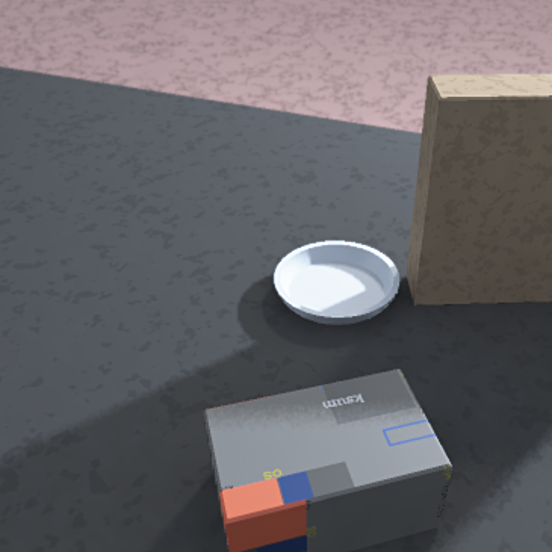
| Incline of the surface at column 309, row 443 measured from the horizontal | 0 deg |
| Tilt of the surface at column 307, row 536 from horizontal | 90 deg |
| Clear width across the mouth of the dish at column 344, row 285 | 4.7 cm |
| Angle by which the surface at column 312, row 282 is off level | 0 deg |
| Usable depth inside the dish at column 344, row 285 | 0.7 cm |
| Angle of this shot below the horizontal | 37 deg |
